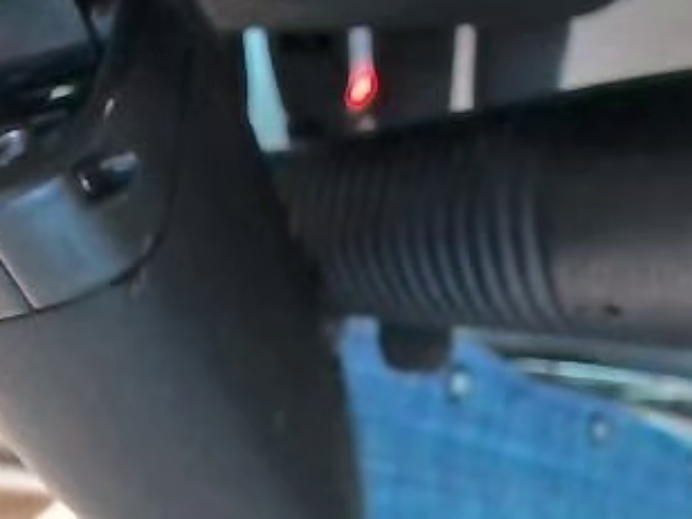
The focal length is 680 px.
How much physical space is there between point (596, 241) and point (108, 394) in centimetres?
5.3

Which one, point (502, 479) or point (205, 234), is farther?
point (502, 479)

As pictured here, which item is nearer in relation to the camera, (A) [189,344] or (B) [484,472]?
(A) [189,344]

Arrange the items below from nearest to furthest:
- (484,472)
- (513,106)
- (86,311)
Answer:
(86,311) < (513,106) < (484,472)

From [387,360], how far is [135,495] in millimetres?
67

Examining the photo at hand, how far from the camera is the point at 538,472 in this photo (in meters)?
0.325

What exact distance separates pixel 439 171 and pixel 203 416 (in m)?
0.038

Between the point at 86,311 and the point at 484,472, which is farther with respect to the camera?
the point at 484,472

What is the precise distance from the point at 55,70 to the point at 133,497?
0.047m

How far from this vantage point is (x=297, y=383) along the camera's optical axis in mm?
78

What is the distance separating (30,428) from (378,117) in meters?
0.078

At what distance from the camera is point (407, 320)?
0.088 metres

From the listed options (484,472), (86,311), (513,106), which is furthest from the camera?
(484,472)

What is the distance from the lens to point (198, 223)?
0.203 feet

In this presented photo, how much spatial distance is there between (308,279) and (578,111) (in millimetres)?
36

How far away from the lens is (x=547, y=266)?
0.075 m

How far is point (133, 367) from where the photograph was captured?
65 mm

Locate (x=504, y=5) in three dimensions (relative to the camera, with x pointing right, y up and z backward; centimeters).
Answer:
(1.8, 2.9, -7.8)

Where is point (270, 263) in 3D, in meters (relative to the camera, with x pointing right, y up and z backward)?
(-0.008, 0.000, -0.072)

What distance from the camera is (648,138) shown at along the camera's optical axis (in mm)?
73

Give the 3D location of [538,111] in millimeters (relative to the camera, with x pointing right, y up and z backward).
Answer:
(22, 17, -80)

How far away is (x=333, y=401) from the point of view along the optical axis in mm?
86

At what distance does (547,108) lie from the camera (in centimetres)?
8.0
